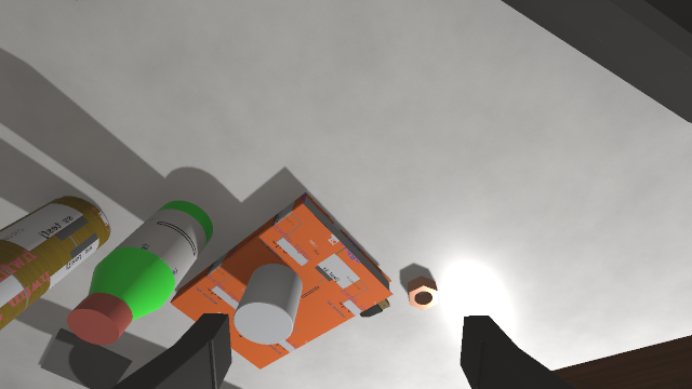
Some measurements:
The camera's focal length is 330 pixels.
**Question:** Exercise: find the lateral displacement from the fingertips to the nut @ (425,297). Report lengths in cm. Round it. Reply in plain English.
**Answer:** Seen from the wrist camera, the nut @ (425,297) is offset from the fingertips by 7 cm to the right.

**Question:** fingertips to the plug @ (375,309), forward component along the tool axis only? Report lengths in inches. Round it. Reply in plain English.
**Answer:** Measured along the approach axis, the fingertips are short of the plug @ (375,309) by 6 in.

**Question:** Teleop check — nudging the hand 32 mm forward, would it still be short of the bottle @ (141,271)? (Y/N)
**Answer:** Y

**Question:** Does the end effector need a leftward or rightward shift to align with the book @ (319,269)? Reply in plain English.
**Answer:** The book @ (319,269) lies to the gripper's left.

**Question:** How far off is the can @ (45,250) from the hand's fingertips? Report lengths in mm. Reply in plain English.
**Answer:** Measured from the fingertips, the can @ (45,250) is 236 mm away.

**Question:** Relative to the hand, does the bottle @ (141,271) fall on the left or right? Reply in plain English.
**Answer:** The side of the gripper that the bottle @ (141,271) is on is the left.

